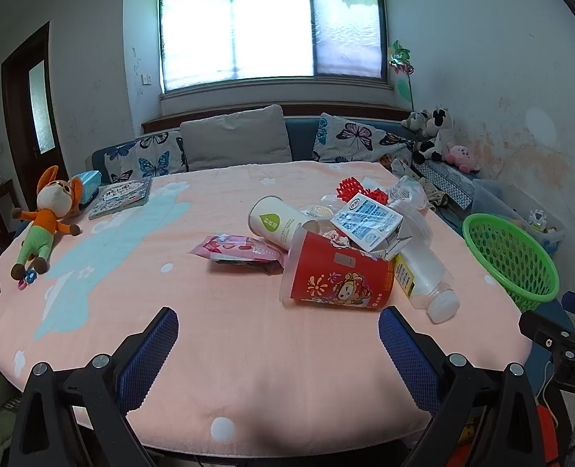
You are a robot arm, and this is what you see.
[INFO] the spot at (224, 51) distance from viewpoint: 6ft
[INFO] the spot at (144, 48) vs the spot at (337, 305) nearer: The spot at (337, 305)
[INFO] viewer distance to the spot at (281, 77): 6ft
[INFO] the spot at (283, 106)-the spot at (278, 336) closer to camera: The spot at (278, 336)
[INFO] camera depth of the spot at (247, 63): 6ft
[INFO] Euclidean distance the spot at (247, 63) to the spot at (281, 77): 1ft
